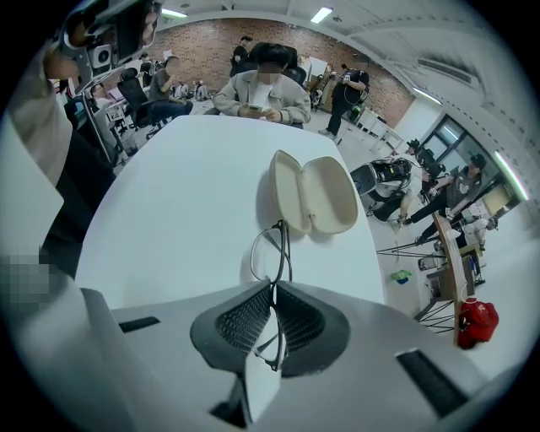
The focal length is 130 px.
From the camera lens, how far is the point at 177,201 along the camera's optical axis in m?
0.19

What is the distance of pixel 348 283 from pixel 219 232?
0.741ft

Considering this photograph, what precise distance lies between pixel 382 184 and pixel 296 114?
1067mm

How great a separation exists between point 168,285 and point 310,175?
0.32 meters

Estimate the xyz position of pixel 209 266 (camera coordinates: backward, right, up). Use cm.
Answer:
(-15.8, -8.8, -6.5)

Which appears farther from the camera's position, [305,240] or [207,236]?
[305,240]

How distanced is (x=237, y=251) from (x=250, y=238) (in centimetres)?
2.7

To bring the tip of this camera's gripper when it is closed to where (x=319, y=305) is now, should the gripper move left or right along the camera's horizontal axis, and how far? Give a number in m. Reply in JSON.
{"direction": "right", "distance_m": 0.033}

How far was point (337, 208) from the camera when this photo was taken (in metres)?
0.23

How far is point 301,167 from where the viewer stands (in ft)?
0.88

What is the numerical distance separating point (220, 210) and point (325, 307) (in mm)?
194

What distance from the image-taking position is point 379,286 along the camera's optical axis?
190 millimetres

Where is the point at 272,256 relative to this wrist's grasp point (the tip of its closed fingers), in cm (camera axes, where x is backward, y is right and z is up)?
(-7.7, 0.5, -0.3)

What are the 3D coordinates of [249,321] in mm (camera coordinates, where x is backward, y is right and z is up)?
(-74, -17, -72)

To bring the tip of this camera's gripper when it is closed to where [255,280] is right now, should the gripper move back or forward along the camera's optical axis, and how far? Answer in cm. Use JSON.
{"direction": "forward", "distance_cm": 5.6}

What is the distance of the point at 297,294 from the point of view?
0.08 m

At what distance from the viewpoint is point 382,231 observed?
4.487 ft

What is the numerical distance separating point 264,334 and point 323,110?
5356 mm

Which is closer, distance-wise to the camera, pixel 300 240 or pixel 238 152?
pixel 300 240

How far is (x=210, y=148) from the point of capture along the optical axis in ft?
0.89

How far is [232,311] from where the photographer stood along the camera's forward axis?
0.06m

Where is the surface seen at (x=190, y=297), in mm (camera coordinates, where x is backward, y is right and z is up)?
(-133, -109, -103)

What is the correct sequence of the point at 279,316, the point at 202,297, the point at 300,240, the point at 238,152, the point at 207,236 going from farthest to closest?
the point at 238,152 > the point at 300,240 > the point at 207,236 > the point at 202,297 > the point at 279,316

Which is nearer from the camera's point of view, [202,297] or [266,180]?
[202,297]

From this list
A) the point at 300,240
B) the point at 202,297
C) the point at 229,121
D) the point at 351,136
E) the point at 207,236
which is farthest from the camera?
the point at 351,136

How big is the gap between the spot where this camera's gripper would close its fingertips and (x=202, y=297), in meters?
0.10

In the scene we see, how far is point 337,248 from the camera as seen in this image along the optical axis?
0.21 meters
